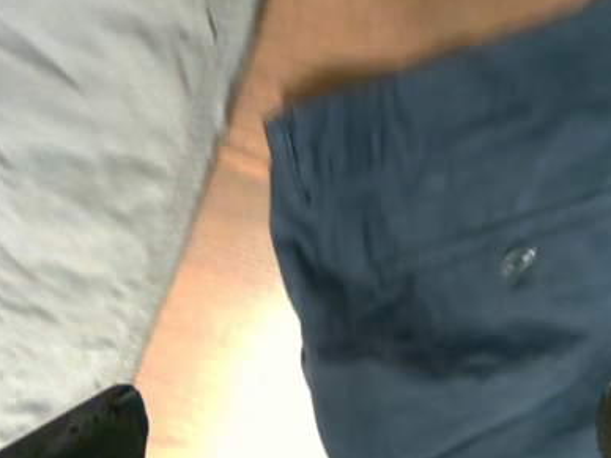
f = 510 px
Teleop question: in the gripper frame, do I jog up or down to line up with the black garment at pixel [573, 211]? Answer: Down.
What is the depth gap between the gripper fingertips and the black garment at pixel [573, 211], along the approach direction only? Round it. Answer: 18 cm.
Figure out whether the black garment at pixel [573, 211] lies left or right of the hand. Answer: Right.
